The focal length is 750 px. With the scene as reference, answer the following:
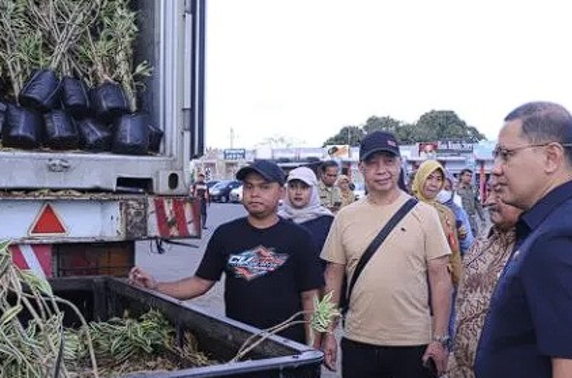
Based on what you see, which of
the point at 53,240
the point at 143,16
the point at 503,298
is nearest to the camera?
the point at 503,298

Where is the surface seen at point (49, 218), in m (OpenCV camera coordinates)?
(-1.14, 0.14, 3.58)

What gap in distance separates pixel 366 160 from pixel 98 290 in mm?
1474

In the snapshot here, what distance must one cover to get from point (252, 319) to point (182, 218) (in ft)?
2.14

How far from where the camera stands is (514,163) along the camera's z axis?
7.01ft

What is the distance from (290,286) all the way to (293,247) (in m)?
0.19

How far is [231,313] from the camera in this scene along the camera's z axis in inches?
149

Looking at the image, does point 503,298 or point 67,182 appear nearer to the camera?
point 503,298

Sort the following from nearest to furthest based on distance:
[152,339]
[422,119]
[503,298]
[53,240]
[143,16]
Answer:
[503,298]
[152,339]
[53,240]
[143,16]
[422,119]

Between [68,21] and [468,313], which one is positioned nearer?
[468,313]

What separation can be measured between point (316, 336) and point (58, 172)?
151 centimetres

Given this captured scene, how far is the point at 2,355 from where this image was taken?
217 cm

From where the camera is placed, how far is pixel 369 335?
355 cm

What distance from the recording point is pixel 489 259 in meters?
3.29

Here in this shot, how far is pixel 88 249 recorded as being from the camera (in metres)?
3.75

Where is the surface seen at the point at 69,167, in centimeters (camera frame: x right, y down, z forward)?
(-105, -10, 365)

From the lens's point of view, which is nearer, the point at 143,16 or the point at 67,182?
the point at 67,182

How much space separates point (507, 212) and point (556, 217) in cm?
112

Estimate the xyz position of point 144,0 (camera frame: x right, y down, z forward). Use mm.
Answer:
(-806, -1065, 4339)

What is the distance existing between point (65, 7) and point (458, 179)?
34.3 feet

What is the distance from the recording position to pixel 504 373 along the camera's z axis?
205 centimetres

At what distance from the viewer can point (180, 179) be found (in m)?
3.94

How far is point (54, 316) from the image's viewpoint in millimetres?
2210
